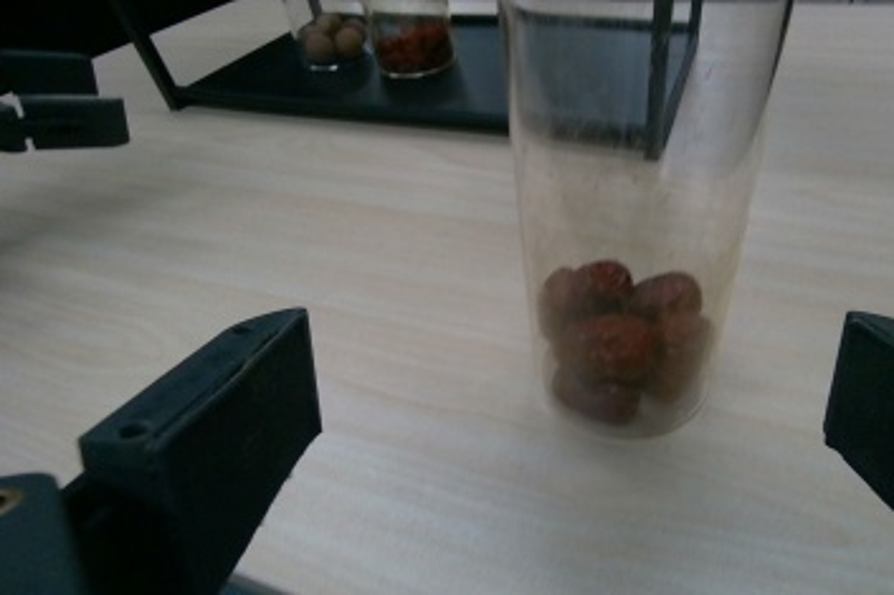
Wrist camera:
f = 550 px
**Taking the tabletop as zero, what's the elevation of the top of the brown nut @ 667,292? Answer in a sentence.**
Its top is 6.9 cm up.

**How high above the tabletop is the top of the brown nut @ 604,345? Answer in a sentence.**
Its top is 5.3 cm up.

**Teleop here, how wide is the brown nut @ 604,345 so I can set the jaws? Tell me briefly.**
Roughly 2.9 cm.

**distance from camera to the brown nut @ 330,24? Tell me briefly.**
43.5 cm, roughly.

